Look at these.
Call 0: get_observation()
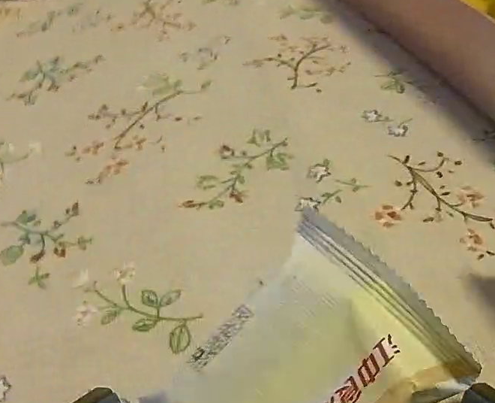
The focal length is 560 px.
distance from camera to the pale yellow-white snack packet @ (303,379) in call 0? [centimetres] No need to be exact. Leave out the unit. 13
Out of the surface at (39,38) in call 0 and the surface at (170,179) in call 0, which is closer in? surface at (170,179) in call 0
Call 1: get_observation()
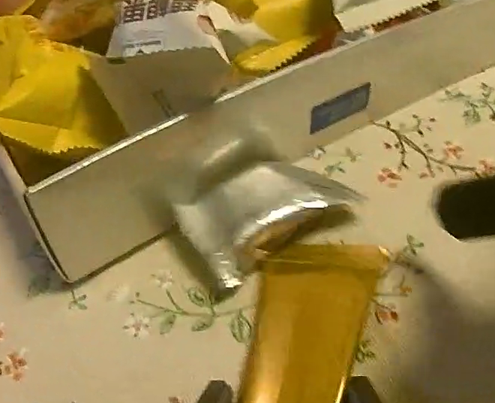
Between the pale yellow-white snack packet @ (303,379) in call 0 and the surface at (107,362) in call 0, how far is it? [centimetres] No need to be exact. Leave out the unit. 7
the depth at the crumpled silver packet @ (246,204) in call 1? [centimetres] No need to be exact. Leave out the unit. 20
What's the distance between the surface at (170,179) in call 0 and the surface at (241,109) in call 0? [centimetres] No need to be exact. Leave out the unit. 5
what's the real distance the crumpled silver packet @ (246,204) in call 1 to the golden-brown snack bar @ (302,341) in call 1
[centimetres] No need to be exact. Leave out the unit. 6
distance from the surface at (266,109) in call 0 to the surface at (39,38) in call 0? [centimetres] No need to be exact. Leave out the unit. 18
